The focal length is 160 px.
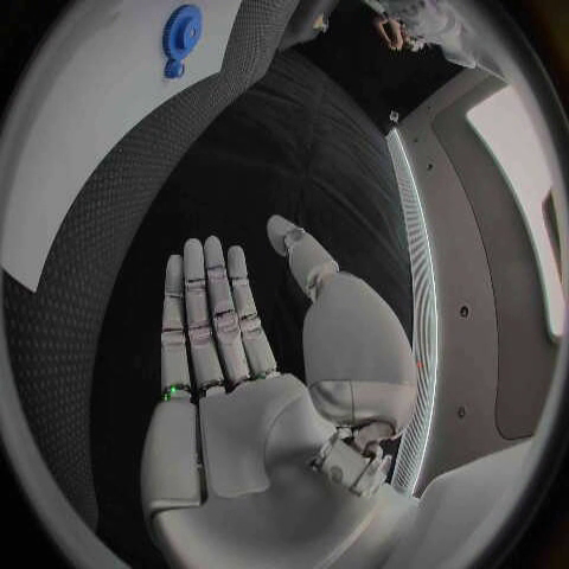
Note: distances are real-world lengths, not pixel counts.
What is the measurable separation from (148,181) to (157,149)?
42mm

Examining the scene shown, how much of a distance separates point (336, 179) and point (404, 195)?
1.43m

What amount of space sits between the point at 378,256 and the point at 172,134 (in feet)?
4.17

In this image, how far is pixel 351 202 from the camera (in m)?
1.01

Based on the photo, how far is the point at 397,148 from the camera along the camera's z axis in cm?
179.1

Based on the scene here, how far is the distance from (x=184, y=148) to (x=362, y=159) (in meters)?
1.62

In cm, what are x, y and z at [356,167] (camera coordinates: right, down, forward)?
(65.5, -80.5, 116.8)

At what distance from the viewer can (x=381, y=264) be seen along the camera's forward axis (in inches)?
42.05

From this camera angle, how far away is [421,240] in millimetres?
1333

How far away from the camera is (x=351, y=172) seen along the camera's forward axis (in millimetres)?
1110

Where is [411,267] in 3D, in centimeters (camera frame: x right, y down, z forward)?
(140.4, -13.6, 137.5)

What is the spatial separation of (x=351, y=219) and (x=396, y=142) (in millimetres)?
2233

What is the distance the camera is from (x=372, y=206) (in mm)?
1166

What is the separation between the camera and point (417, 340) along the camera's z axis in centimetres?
111.8

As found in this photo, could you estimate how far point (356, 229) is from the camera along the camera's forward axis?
98.1 centimetres

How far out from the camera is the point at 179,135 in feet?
0.67

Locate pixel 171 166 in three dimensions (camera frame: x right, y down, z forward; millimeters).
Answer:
(-202, -172, 225)
